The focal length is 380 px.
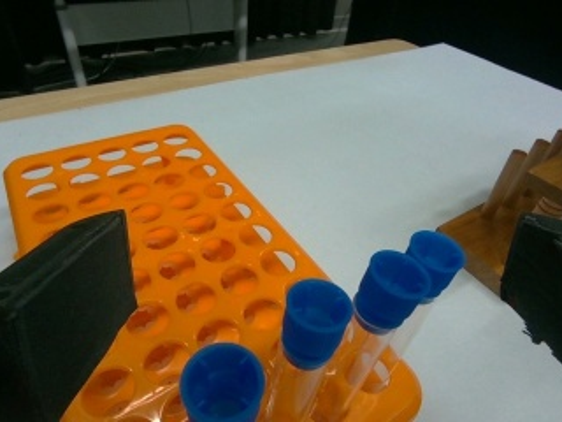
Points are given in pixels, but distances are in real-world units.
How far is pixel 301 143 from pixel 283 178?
2.53 inches

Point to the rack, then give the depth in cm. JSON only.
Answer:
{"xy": [172, 229], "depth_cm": 20.8}

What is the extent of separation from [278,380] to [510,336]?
187 millimetres

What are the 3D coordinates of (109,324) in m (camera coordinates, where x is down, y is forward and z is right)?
(0.023, 0.078, -0.035)

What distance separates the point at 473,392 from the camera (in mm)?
202

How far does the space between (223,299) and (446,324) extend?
5.67 inches

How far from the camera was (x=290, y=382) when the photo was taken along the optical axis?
0.104 metres

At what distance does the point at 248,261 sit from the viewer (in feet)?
0.636

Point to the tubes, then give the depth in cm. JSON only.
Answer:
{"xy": [317, 320], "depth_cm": 8.9}

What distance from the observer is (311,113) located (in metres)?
0.430

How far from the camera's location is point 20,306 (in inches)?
2.12

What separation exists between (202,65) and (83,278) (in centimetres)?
219.6

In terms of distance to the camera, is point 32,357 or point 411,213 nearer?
point 32,357

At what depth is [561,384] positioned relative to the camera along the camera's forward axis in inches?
8.25

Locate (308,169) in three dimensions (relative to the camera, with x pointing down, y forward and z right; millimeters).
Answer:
(-37, 347, 25)

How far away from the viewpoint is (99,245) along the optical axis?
0.241 feet

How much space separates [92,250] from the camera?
71 millimetres

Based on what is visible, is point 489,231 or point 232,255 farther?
point 489,231

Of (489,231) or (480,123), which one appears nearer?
(489,231)
